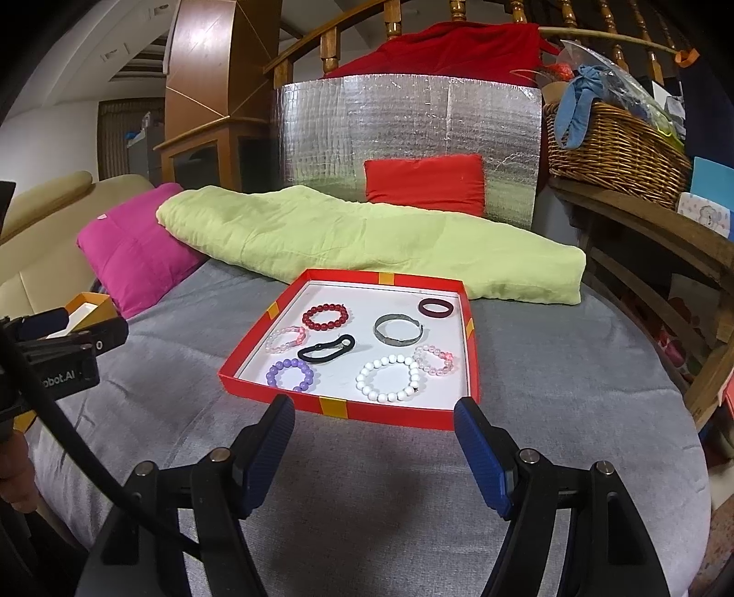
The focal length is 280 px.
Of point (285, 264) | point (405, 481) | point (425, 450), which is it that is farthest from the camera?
point (285, 264)

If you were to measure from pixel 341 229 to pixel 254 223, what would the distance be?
176 millimetres

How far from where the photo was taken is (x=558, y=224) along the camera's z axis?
854 mm

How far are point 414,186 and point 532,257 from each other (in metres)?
0.557

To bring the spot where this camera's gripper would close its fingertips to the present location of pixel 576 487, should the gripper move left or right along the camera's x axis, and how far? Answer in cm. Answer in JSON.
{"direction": "right", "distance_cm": 5.8}

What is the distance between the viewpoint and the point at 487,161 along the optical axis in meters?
0.794

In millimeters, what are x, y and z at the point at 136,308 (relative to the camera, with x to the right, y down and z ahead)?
(-469, -31, 416)

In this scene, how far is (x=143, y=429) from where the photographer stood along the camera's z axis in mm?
219

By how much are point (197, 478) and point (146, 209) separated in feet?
2.501

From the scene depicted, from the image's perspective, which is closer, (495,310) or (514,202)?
(495,310)

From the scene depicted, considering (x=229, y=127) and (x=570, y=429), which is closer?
(x=570, y=429)

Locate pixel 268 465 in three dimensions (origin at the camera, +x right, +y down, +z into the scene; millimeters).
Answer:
(-34, 46, 79)

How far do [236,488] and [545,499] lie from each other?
8.2 centimetres

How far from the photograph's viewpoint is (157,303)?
0.462 m

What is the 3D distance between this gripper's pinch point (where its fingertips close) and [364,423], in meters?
0.132

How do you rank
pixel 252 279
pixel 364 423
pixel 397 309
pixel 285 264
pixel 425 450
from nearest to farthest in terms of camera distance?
pixel 425 450, pixel 364 423, pixel 397 309, pixel 285 264, pixel 252 279

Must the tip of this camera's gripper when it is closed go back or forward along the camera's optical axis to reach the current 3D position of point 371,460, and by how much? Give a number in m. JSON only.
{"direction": "forward", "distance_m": 0.086}

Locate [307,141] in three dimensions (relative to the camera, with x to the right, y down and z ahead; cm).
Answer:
(-24.5, -69.0, 88.8)

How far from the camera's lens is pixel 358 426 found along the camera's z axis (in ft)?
0.806

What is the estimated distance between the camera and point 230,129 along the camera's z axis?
0.712 m

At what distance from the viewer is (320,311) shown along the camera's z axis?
1.332ft

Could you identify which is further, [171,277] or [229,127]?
[229,127]

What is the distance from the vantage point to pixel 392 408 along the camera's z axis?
231 mm

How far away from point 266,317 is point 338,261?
0.169 metres

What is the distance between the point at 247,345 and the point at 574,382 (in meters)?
0.409

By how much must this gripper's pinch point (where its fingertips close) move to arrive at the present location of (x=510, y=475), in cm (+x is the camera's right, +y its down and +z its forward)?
(3.7, 0.5, -6.7)

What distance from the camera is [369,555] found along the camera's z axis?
0.481 ft
